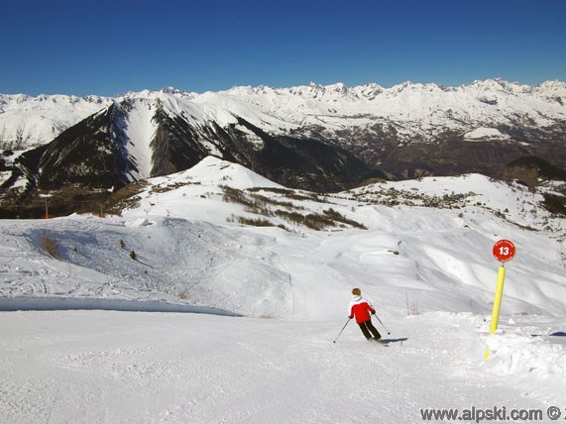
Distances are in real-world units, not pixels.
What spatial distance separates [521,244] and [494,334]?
186 feet

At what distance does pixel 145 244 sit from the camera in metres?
23.9

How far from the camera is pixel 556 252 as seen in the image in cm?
5340

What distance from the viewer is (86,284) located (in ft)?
48.0

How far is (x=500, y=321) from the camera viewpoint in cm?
1150

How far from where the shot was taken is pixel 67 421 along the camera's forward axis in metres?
5.03

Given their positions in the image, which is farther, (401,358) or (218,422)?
(401,358)

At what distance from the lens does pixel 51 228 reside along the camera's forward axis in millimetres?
19675

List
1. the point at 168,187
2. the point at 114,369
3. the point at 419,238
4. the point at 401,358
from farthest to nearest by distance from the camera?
the point at 168,187
the point at 419,238
the point at 401,358
the point at 114,369

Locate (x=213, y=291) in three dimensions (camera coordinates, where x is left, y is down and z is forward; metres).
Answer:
(3.83, 4.41, 22.00)

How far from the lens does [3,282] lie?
12464 mm

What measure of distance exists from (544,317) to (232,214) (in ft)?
140

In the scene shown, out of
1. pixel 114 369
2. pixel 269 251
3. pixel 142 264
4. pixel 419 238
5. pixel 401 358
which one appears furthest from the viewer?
pixel 419 238

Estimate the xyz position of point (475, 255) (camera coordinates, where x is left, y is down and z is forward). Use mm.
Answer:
(-19060, 4283, 39226)

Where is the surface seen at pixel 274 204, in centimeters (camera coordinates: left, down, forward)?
(150, -123, 6683)

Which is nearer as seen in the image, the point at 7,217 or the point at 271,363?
the point at 271,363

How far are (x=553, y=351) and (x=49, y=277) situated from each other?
14.6m

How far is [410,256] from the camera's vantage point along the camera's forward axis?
34160mm

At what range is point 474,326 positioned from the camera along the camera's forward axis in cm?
1040

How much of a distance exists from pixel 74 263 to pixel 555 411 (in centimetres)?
1828

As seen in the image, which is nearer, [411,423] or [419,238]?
[411,423]

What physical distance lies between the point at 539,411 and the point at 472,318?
253 inches

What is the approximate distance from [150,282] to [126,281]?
2119 mm
